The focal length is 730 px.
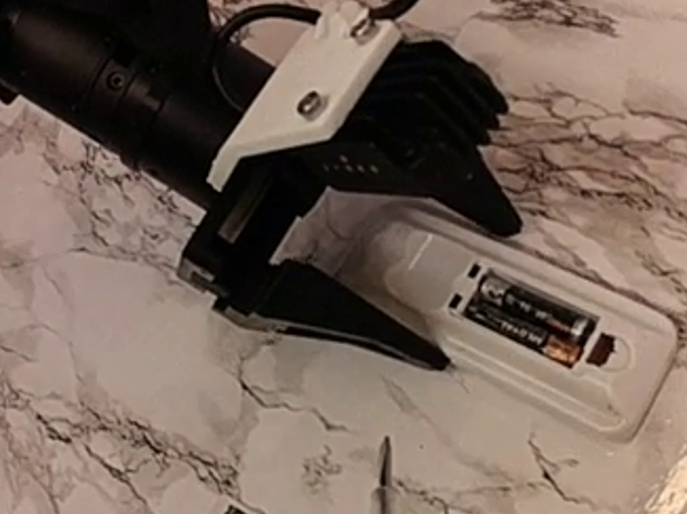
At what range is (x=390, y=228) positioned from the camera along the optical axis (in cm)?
30.5

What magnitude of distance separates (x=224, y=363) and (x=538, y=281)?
137 millimetres

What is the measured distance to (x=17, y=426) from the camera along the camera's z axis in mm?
340

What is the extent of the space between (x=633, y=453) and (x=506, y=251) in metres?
0.09

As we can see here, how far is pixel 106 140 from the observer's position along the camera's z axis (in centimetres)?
24.0

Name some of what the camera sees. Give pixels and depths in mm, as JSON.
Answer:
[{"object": "remote", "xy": [614, 384], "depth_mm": 241}, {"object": "batteries", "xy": [530, 314], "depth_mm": 262}]

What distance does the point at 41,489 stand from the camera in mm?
318

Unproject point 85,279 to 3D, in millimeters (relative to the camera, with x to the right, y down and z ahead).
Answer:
(-136, 9, 367)

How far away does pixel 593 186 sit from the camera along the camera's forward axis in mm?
285

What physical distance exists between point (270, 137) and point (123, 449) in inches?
7.26

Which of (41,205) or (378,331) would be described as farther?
(41,205)

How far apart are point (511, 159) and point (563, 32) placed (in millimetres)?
77

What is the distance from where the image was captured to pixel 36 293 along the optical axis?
378mm

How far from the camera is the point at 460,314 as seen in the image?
10.73 inches

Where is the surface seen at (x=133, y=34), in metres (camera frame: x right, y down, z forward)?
(-0.067, -0.072, 0.220)

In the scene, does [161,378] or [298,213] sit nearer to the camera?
[298,213]

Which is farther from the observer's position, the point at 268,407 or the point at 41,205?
the point at 41,205

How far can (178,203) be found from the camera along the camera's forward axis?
0.36 m
